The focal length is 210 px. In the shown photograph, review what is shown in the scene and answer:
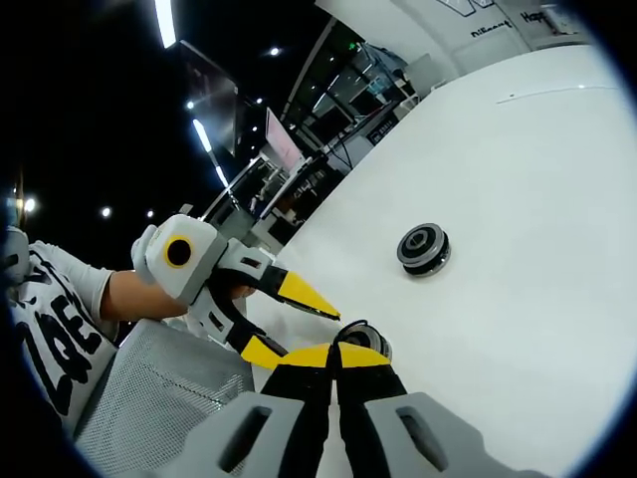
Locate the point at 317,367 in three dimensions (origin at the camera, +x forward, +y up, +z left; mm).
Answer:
(76, -51, 5)

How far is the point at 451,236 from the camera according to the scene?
0.151 metres

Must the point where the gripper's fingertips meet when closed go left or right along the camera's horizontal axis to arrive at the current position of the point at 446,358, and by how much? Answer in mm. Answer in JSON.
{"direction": "right", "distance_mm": 61}

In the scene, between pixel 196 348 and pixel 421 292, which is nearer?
pixel 421 292

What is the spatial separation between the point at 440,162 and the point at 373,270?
0.179 metres

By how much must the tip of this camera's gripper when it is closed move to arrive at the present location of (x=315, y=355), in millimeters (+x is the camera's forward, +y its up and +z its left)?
(-39, 11, 10)

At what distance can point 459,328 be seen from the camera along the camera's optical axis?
3.83 inches

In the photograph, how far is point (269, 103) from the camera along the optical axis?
366.2cm

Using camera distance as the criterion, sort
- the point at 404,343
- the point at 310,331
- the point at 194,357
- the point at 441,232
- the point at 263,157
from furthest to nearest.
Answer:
the point at 263,157 → the point at 194,357 → the point at 310,331 → the point at 441,232 → the point at 404,343

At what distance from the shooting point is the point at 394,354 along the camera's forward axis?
0.119 m

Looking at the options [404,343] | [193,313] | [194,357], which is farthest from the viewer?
[194,357]

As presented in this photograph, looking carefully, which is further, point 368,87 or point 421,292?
point 368,87

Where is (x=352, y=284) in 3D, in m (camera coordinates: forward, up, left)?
(0.214, -0.041, -0.025)

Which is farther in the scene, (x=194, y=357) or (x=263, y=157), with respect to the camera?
(x=263, y=157)

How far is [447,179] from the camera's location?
0.207 meters

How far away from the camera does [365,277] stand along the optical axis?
20.6cm

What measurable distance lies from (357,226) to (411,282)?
161 millimetres

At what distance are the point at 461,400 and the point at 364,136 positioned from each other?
7.010 feet

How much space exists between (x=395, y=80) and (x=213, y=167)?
13.337 feet

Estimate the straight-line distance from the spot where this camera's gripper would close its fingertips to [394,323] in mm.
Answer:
46

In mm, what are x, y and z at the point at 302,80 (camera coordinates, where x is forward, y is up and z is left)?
(3447, 3478, 553)

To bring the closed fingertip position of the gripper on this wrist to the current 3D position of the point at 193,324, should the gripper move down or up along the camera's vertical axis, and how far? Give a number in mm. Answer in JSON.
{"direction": "down", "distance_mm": 232}

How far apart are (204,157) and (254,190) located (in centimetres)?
133.3

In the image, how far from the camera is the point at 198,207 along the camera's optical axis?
15.333 feet

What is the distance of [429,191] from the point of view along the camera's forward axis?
221 mm

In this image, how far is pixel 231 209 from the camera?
15.752 feet

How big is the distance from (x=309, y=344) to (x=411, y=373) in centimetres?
11.8
